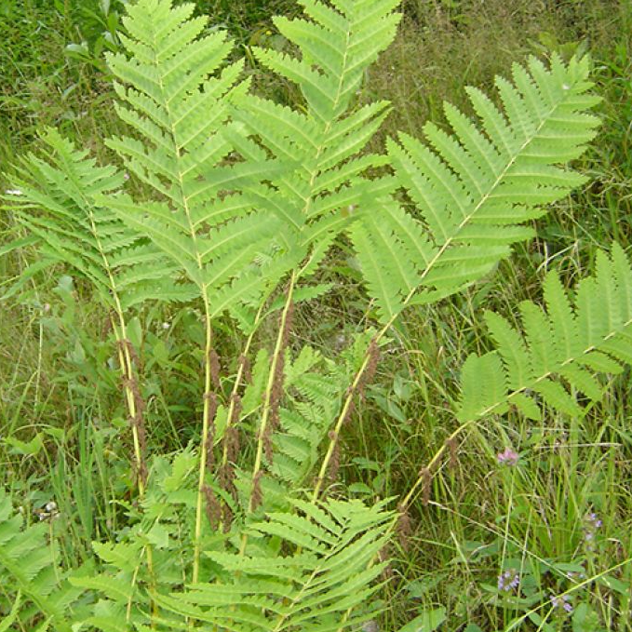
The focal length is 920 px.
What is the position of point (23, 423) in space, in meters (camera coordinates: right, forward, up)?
(-0.70, 2.19, -0.26)

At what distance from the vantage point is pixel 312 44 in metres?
1.12

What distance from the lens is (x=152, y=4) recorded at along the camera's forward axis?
117cm

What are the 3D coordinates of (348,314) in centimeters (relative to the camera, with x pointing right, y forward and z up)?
(8, 228, 0)

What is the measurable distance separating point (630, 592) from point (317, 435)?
1.82ft

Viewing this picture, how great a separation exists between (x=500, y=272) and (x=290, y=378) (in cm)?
99

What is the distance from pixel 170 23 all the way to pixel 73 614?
32.8 inches

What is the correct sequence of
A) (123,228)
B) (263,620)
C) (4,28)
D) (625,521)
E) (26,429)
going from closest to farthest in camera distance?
1. (263,620)
2. (123,228)
3. (625,521)
4. (26,429)
5. (4,28)

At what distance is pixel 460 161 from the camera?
3.92 ft

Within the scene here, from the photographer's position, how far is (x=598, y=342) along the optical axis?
3.93ft

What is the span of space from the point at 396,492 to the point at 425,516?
0.13 metres

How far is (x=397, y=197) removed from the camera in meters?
2.57

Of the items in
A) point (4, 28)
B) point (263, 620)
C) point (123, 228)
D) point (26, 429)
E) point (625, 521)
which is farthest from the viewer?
point (4, 28)

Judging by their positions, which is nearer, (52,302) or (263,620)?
(263,620)

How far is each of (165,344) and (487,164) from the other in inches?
47.1

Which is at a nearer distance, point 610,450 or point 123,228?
point 123,228

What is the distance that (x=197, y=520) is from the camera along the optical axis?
3.94 feet

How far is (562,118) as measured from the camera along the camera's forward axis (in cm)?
118

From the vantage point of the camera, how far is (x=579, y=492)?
165 centimetres

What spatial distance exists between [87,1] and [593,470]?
10.4ft

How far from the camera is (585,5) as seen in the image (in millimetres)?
3321

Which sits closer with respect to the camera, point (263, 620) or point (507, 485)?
point (263, 620)

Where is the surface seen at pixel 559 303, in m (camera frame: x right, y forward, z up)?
(0.31, 1.19, 0.02)
